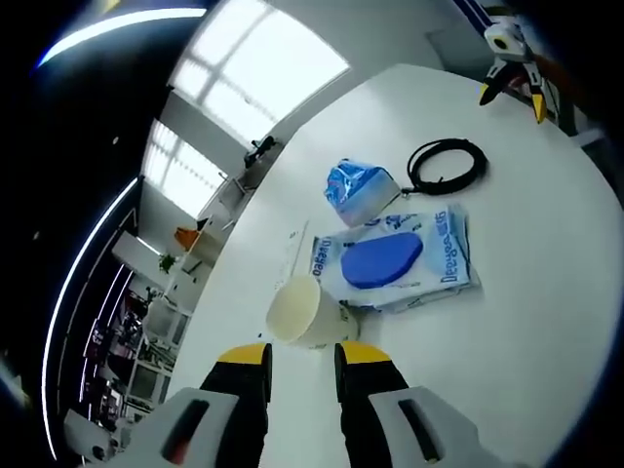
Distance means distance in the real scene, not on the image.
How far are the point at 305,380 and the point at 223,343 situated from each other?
28.7cm

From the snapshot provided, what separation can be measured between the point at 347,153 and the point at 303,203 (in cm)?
19.3

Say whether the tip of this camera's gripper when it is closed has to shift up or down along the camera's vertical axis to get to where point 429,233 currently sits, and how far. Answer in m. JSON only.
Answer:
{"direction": "up", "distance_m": 0.066}

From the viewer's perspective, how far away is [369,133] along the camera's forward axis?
524 mm

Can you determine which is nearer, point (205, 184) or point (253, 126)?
point (253, 126)

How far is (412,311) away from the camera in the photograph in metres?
0.186

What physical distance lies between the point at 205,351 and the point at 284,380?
1.180ft

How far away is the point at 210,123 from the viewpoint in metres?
2.284

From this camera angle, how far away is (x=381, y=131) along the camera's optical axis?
0.475 meters

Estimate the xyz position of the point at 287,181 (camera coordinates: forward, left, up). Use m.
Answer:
(0.791, 0.086, 0.258)

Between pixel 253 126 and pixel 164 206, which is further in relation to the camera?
pixel 164 206

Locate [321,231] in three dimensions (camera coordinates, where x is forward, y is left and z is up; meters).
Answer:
(0.401, -0.024, 0.030)

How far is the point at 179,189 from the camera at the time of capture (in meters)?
3.441

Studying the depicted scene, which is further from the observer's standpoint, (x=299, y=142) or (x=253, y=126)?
(x=253, y=126)

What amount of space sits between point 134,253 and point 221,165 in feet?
10.786

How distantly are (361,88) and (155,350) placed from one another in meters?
3.592

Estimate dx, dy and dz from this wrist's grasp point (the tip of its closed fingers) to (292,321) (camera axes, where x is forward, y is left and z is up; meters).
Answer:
(0.064, 0.013, -0.020)

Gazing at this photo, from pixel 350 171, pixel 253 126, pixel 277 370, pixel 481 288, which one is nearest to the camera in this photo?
pixel 481 288

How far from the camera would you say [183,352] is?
606 mm

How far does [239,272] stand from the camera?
1.959ft

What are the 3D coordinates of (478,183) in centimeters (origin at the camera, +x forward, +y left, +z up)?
(19.4, -22.2, 8.3)

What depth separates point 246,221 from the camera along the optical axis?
895 millimetres

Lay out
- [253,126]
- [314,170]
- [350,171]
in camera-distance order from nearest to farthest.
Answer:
[350,171] < [314,170] < [253,126]

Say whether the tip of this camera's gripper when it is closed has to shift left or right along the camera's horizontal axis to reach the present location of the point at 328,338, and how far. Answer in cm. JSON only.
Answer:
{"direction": "right", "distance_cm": 2.1}

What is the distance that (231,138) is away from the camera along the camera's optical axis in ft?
8.081

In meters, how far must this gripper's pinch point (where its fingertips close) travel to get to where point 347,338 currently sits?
0.101

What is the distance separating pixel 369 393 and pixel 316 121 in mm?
1546
